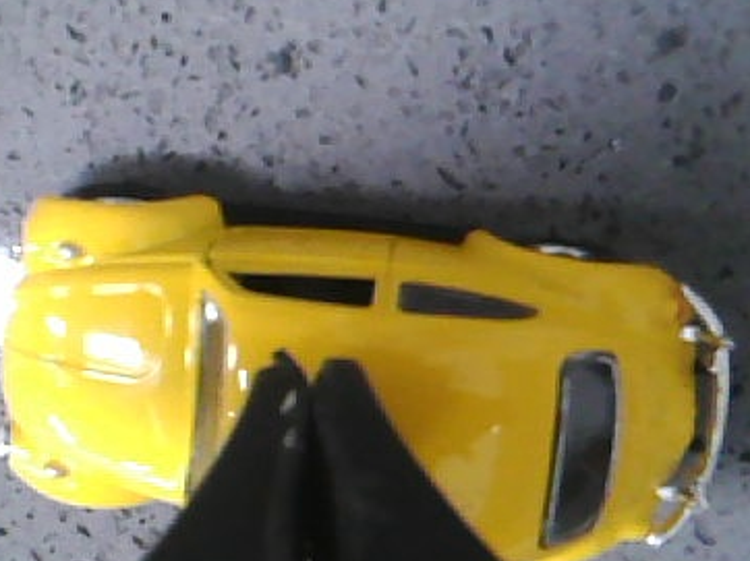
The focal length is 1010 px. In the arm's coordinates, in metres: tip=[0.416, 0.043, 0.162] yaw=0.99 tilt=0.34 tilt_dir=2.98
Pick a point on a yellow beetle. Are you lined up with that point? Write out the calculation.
Yellow beetle: pixel (554, 384)
Where the gripper would land: (355, 341)
Error right in the image ≈ 0.029 m
Error up in the image ≈ 0.001 m
Image right, in the arm's axes = (cos(yaw), sin(yaw)) = (cos(0.99), sin(0.99)) = (0.549, 0.836)
Image up, in the arm's axes = (-sin(yaw), cos(yaw)) = (-0.836, 0.549)
Move = error right * image right + error up * image up = 0.029 * (0.549, 0.836) + 0.001 * (-0.836, 0.549) = (0.015, 0.025) m
Target = tip + move = (0.416, 0.043) + (0.015, 0.025) = (0.431, 0.068) m
Distance to move = sqrt(0.015^2 + 0.025^2) = 0.029 m
Lined up (within 0.02 m)? 0.029 >= 0.02, so no
